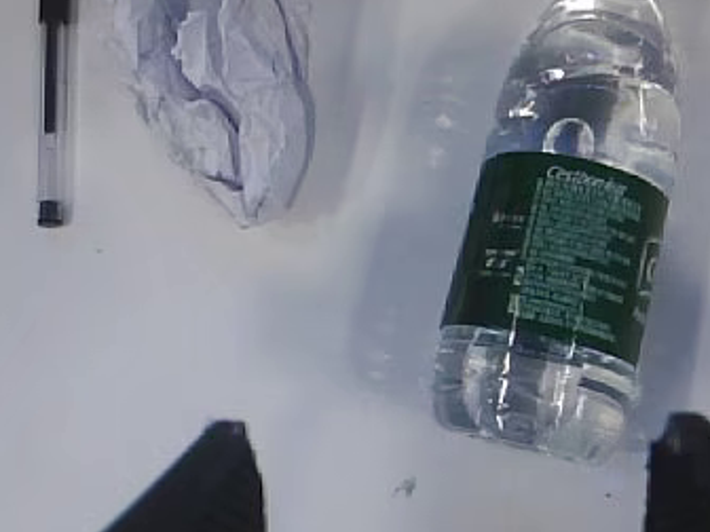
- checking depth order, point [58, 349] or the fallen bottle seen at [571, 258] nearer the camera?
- the fallen bottle seen at [571, 258]
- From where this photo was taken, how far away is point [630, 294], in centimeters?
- 29.2 centimeters
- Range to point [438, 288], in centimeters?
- 35.8 centimeters
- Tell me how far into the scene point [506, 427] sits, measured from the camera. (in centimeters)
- 28.7 centimeters
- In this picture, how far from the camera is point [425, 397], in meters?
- 0.350 meters
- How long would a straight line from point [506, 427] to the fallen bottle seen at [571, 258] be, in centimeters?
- 5.1 centimeters
